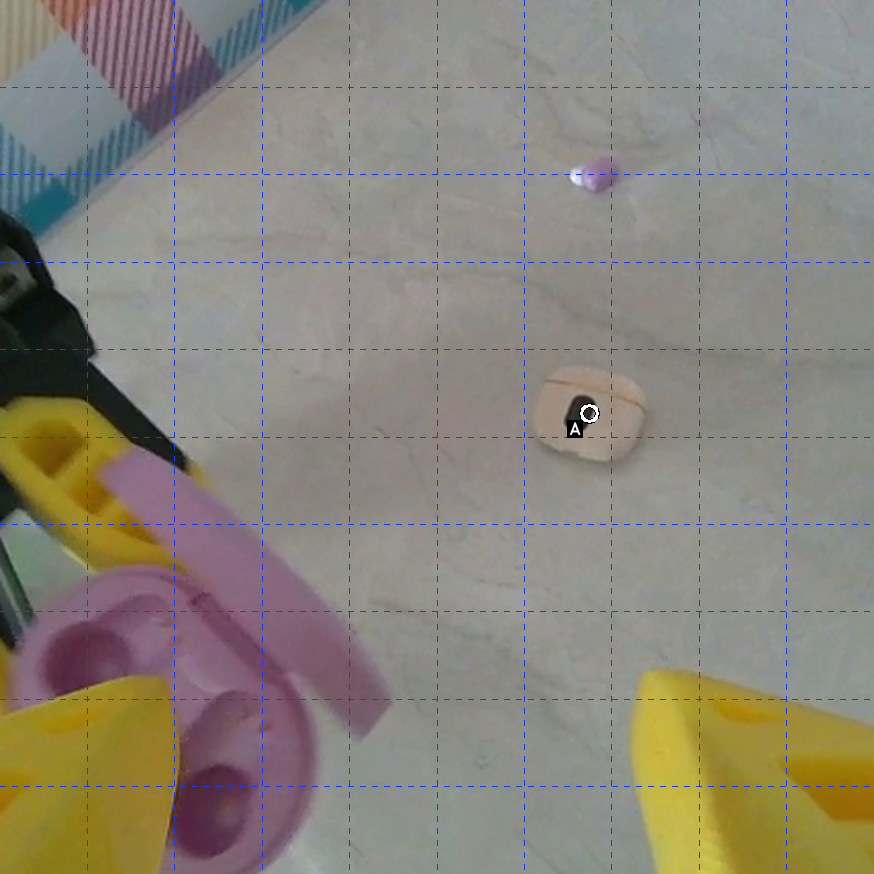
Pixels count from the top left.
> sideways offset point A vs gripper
It comes to 9.4 cm to the right.
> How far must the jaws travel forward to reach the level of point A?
28.2 cm.
